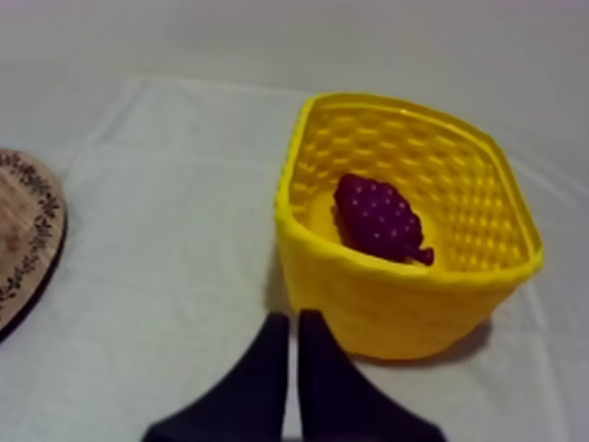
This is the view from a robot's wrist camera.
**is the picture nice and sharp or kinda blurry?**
it's kinda blurry, with soft edges and not much fine detail.

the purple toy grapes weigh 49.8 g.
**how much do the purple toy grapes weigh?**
the purple toy grapes weigh 49.8 g.

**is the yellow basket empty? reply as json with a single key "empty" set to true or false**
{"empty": false}

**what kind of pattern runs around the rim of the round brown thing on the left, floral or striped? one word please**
floral

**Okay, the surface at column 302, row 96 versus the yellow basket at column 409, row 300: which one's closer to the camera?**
the yellow basket at column 409, row 300

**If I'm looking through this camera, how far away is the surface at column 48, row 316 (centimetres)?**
30.7 cm

